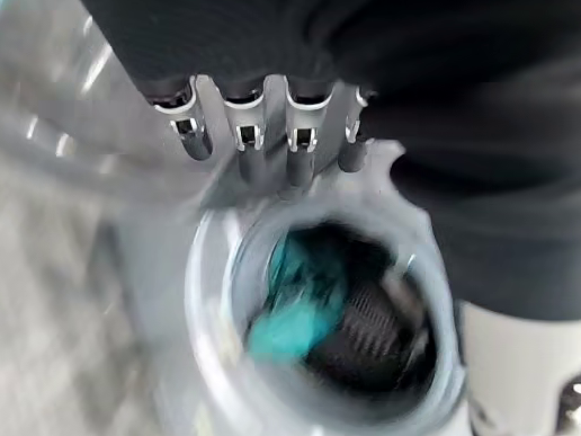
Between the surface at (458, 141) and the surface at (108, 406), which is further from where the shot was taken? the surface at (108, 406)
Which is further into the scene, the surface at (209, 293) or the surface at (524, 357)? the surface at (209, 293)
In three-dimensional space, how far apart are the surface at (458, 141) and the surface at (108, 406)? In mm, please. 707 mm
How far would I have to move to get from the surface at (512, 273) to the surface at (264, 221) in a straight line? In mm, please. 480 mm
I need to know which of the surface at (264, 221) and the surface at (152, 8) is farther from the camera. the surface at (264, 221)
In this picture, how far from the camera is the surface at (512, 273)? In mm, please. 68 mm
